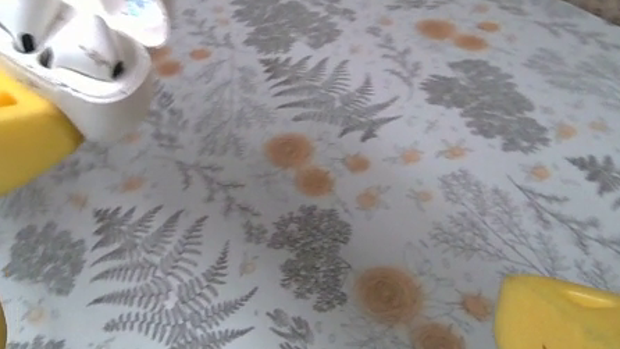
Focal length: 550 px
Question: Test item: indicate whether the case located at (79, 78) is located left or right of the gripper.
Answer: Left.

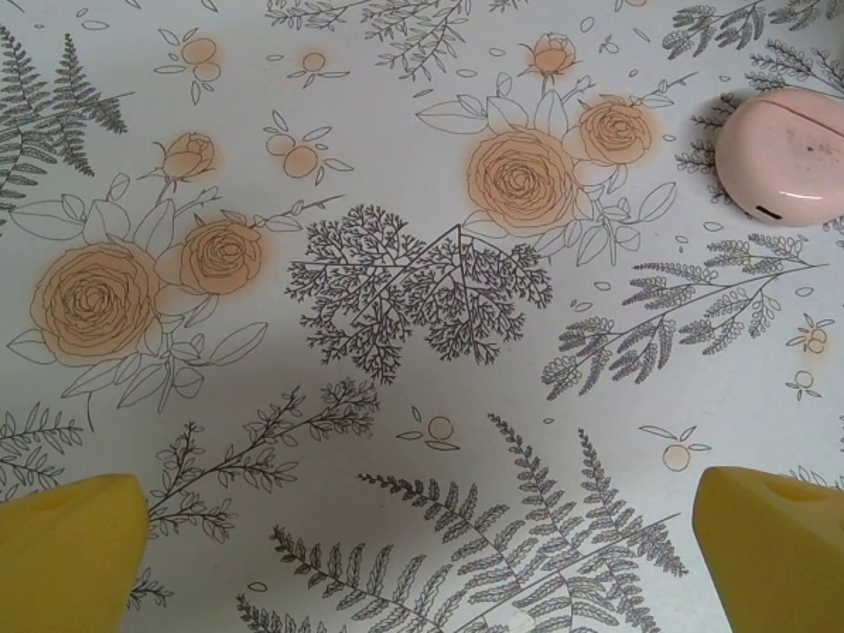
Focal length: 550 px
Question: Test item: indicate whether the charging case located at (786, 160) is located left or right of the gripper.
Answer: Right.

